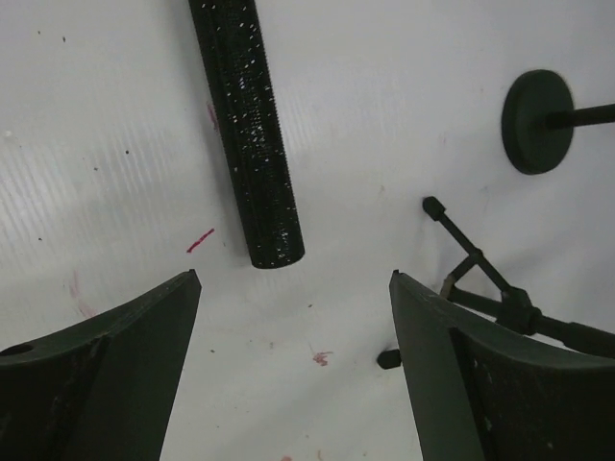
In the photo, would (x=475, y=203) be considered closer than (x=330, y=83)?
No

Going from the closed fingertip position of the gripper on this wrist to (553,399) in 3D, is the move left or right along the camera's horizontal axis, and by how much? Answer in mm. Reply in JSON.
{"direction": "right", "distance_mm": 40}

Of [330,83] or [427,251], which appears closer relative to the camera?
[330,83]

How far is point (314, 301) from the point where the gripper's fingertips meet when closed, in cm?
16.2

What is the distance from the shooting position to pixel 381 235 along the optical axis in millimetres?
330

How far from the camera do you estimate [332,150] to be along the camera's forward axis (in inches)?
11.67

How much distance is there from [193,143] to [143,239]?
70mm

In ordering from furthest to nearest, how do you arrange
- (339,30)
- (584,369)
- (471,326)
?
(339,30) → (471,326) → (584,369)

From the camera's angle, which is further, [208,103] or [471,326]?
[208,103]

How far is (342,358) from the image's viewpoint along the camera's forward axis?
32.8 centimetres

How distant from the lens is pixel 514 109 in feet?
1.222

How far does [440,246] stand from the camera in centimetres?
36.5

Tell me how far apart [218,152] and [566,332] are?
273mm

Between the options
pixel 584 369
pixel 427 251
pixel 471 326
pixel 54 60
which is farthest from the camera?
pixel 427 251

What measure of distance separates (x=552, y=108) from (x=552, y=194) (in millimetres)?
103

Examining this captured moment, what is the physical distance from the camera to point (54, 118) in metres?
0.211

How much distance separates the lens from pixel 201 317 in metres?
0.265

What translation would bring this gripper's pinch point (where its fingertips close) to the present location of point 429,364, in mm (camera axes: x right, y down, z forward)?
(39, 17, -46)

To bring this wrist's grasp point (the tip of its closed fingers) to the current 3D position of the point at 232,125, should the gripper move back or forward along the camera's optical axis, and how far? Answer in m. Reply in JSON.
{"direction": "forward", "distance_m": 0.078}

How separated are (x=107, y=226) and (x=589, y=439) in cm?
24.5

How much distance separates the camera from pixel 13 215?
20.8 cm

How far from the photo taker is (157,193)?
0.791ft

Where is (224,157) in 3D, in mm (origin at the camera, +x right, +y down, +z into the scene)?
(-59, -54, 258)

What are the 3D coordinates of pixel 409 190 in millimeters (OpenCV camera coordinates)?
(90, -40, 338)

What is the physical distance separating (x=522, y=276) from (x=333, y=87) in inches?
12.36

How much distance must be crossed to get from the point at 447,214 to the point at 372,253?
0.307 ft

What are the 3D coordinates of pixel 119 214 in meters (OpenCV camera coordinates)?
(-0.118, -0.013, 0.233)
